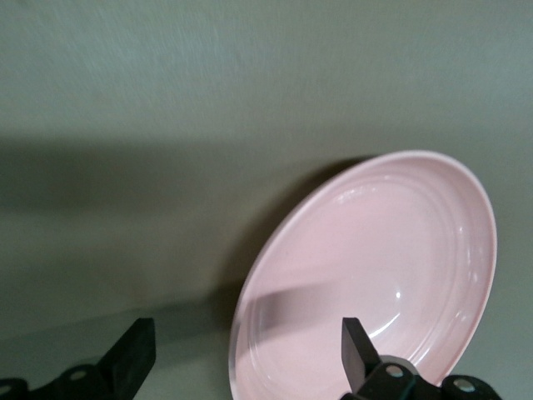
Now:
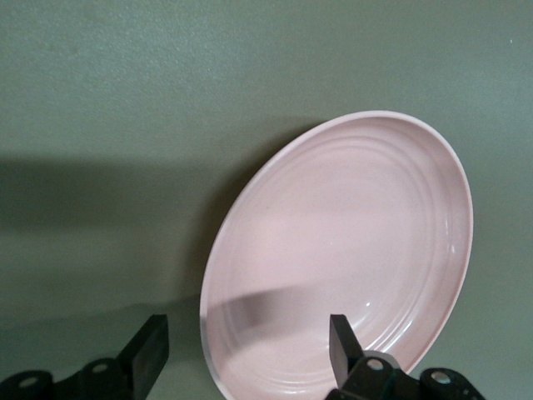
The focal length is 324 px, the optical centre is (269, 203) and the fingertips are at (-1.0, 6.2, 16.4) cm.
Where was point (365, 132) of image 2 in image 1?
[399, 167]
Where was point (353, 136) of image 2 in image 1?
[387, 170]
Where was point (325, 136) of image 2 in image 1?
[360, 174]
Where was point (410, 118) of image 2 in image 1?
[445, 159]
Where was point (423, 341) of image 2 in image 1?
[448, 358]
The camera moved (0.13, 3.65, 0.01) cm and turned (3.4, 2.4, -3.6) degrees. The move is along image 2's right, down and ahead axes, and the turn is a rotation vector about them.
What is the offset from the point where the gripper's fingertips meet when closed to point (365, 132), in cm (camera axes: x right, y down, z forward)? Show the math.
Same point in image 1: (399, 167)
Lens distortion: small
Without the rotation = (399, 167) rotated by (-3.4, -2.4, 3.6) degrees = (384, 194)
Shift in y = 194 - 132 = 62 px
Pixels from centre = 194 - 203 = -9 px
Depth = (focal length * move down - pixels from centre * move ahead) / shift = (324 * 3.65 - (-9) * 0.01) / 62 = (1182.6 - (-0.09)) / 62 = 1182.69 / 62 = 19.1 cm
Right of the camera = (x - centre x) * depth / focal length = (365 - 269) * 19.1 / 324 = 5.7 cm
Down from the camera = (y - centre y) * depth / focal length = (132 - 203) * 19.1 / 324 = -4.2 cm
Offset = (right, down, depth) - fingertips = (5.7, -4.2, 19.1) - (-1.0, 6.2, 16.4) = (6.7, -10.4, 2.7) cm
Would the fingertips close on that exact spot? no
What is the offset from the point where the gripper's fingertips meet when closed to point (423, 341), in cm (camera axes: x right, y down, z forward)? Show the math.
Same point in image 1: (448, 358)
Lens distortion: small
Without the rotation = (448, 358) rotated by (-3.4, -2.4, 3.6) degrees = (425, 389)
Shift in y = 389 - 341 = 48 px
Pixels from centre = 389 - 203 = 186 px
Depth = (focal length * move down - pixels from centre * move ahead) / shift = (324 * 3.65 - 186 * 0.01) / 48 = (1182.6 - 1.86) / 48 = 1180.74 / 48 = 24.6 cm
Right of the camera ≈ 11.9 cm
Down from the camera ≈ 10.6 cm
Offset = (right, down, depth) - fingertips = (11.9, 10.6, 24.6) - (-1.0, 6.2, 16.4) = (12.9, 4.4, 8.2) cm
Would the fingertips close on that exact spot? no
